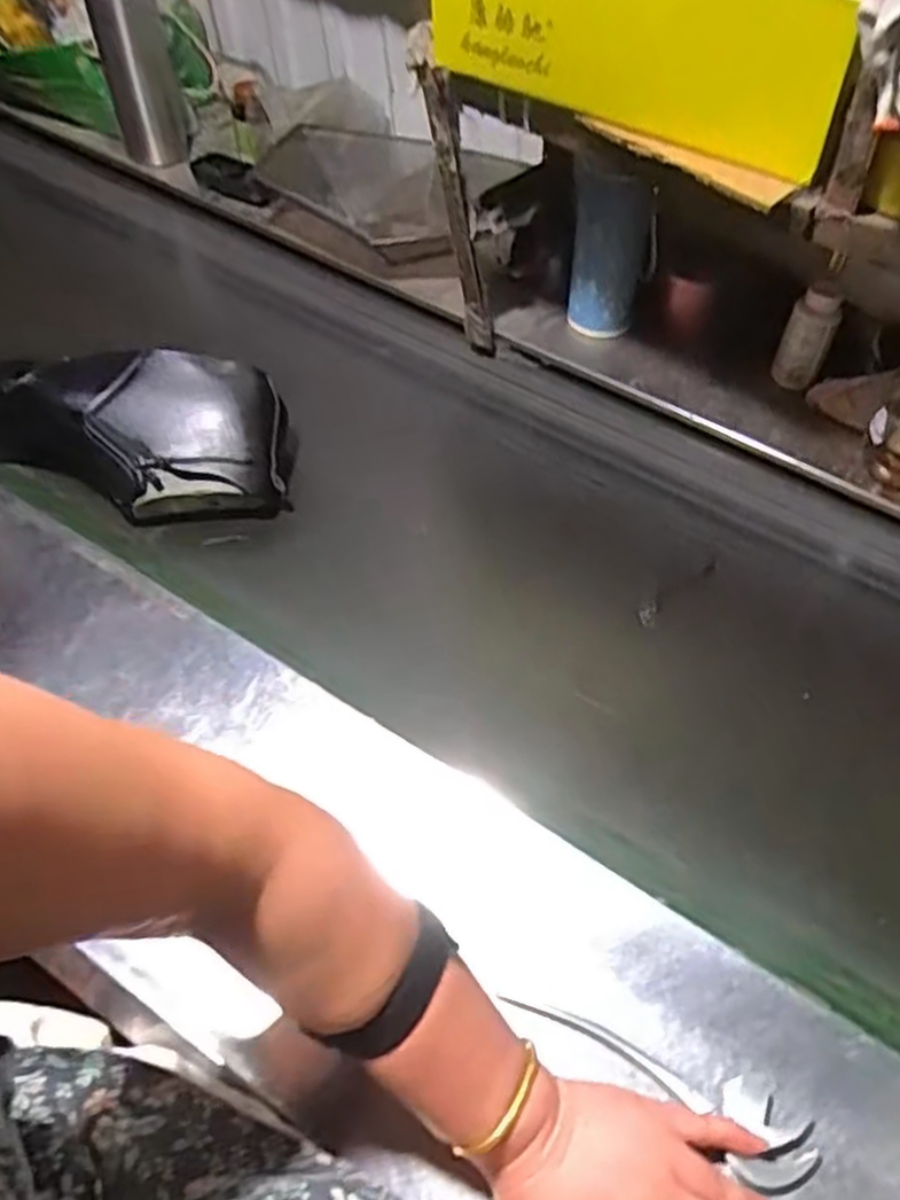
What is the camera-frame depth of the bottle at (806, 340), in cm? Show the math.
Edge pixels: (826, 291), (786, 390)
Actual span across the line of sight ≈ 11.1 cm
Span in pixels = √((826 - 786)² + (390 - 291)²) = 107 px
Focal length ≈ 860 px
Depth = focal length · actual span / span in pixels = 860 · 11.1 / 107 = 89.2 cm
